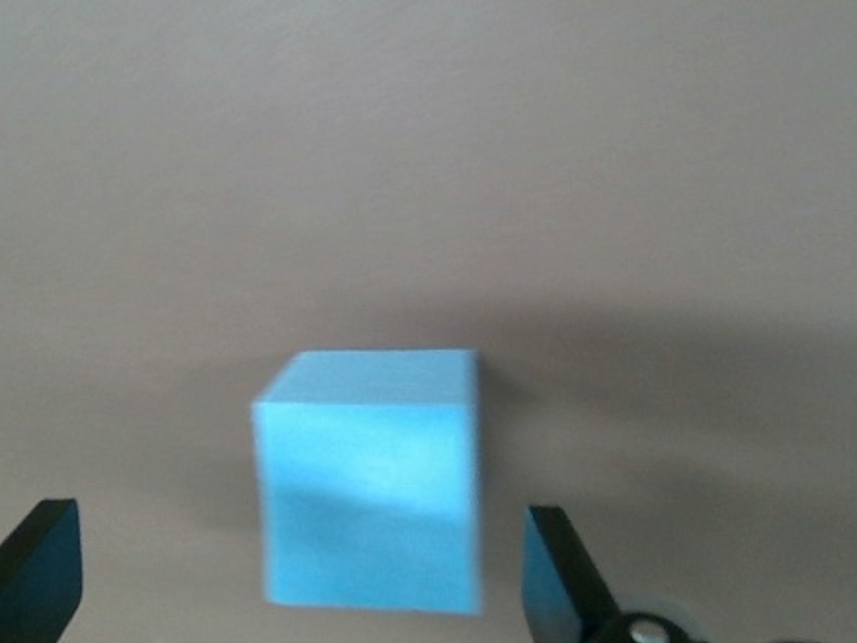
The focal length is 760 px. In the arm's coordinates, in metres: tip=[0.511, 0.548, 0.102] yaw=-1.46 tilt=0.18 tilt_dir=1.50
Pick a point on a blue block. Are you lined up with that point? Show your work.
Blue block: pixel (373, 507)
Going straight down, the gripper lands at: (343, 454)
Offset right in the image ≈ 0.008 m
Offset up in the image ≈ -0.014 m
Image right, in the arm's axes = (cos(yaw), sin(yaw)) = (cos(-1.46), sin(-1.46)) = (0.111, -0.994)
Image up, in the arm's axes = (-sin(yaw), cos(yaw)) = (0.994, 0.111)
Move = offset right × image right + offset up × image up = 0.008 × (0.111, -0.994) + (-0.014) × (0.994, 0.111) = (-0.013, -0.010) m
Target = tip + move = (0.511, 0.548) + (-0.013, -0.010) = (0.498, 0.538) m
Distance to move = √((-0.013)² + (-0.010)²) = 0.016 m
Lined up (within 0.02 m)? 0.016 < 0.02, so yes
